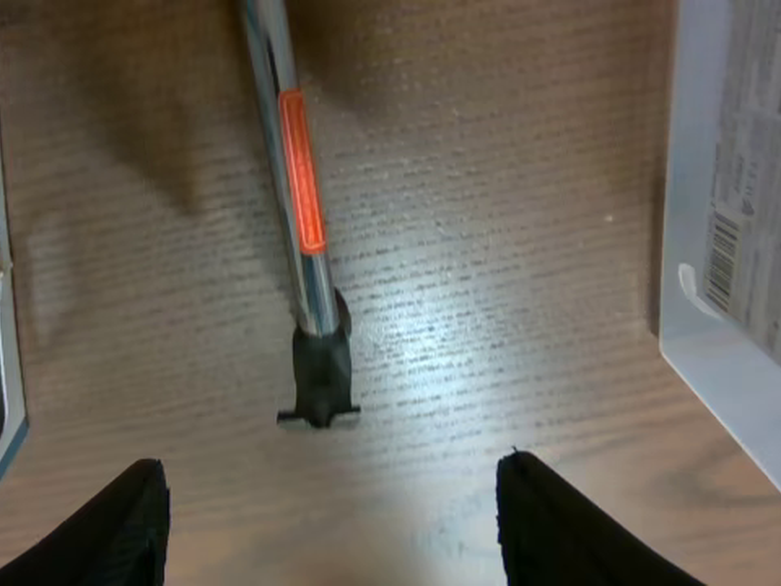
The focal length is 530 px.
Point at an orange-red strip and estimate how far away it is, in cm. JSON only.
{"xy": [292, 98], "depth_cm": 10.8}
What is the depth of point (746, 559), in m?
0.27
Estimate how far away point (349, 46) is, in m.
0.13
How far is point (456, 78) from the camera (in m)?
0.14
